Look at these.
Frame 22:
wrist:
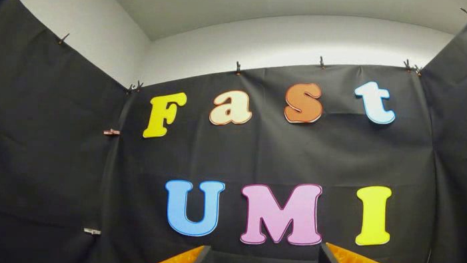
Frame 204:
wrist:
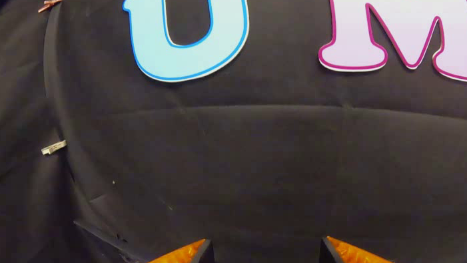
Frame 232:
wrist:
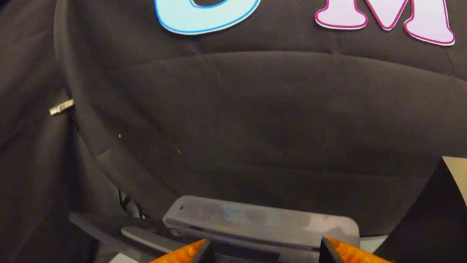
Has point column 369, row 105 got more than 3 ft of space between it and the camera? no
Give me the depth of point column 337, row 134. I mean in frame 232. Roughly 1.7 ft from the viewpoint.
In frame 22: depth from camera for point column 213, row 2 6.4 ft, roughly.
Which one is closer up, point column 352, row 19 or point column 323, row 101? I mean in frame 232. The closer one is point column 352, row 19.
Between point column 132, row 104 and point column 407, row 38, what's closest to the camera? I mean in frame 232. Point column 407, row 38 is nearer.
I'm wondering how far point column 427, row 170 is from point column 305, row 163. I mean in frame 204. Just about 0.8 ft.
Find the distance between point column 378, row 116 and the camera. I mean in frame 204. I'd estimate 1.0 ft.
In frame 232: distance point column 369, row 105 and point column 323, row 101 approx 0.4 ft
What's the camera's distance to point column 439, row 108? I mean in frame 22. It's 2.4 ft away.
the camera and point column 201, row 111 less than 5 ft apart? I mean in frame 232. yes
